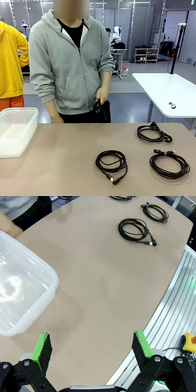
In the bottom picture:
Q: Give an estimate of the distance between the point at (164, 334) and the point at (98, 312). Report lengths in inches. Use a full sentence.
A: A straight line from the point at (164, 334) to the point at (98, 312) would be 14.2 in long.
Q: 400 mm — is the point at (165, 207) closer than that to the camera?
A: nope
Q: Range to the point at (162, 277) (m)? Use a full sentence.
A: Along the camera's viewing axis, the point at (162, 277) is 0.541 m out.
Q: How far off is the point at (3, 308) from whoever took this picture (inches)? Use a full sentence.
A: The point at (3, 308) sits 15.8 in from the camera.
